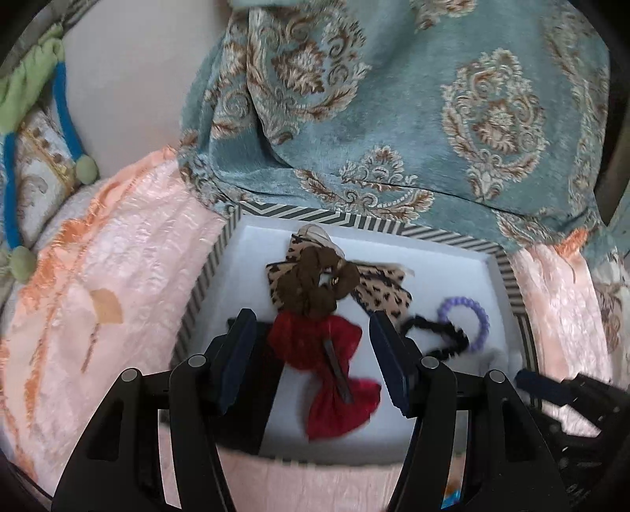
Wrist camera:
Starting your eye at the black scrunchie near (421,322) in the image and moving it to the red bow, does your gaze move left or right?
Left
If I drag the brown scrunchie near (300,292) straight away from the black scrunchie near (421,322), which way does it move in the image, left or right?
Left
